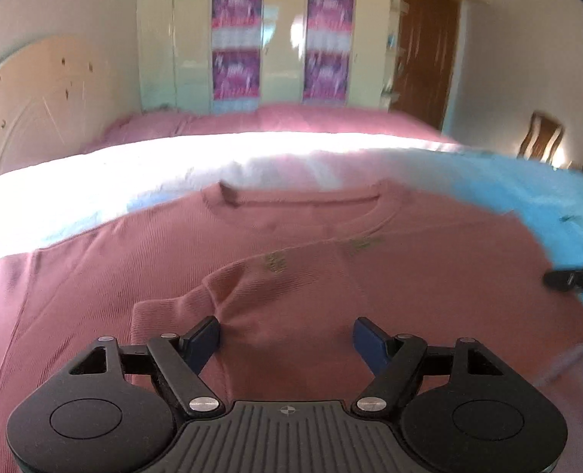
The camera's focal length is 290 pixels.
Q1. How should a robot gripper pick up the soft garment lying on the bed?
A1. Pinch a raised fold of the fabric gently and lift it slowly so it doesn't snag or stretch.

Q2. Do you think the point at column 166, row 318 or the point at column 395, row 68 is closer to the camera?
A2. The point at column 166, row 318.

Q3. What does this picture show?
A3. A dusty-pink knit top lies spread out on a bed, seen from just behind a black two-fingered gripper.

Q4. Is the point at column 328, row 406 at less than 100 mm from the camera?
A4. Yes.

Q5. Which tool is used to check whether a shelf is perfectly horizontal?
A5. A spirit level

Q6. Determine the distance from the point at column 318, row 143 to the point at column 166, row 318. Give it in millimetres. A rough figure will do.
A6. 327 mm.

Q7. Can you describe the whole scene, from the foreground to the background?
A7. Two black gripper fingers reach in from the bottom edge toward a rumpled pink garment laid out on a bed. Behind it are pale bedding and a pink area, with light-coloured walls or panels and a brown door-like shape blurred in the background. Another dark gripper-like shape touches the fabric at the right edge.

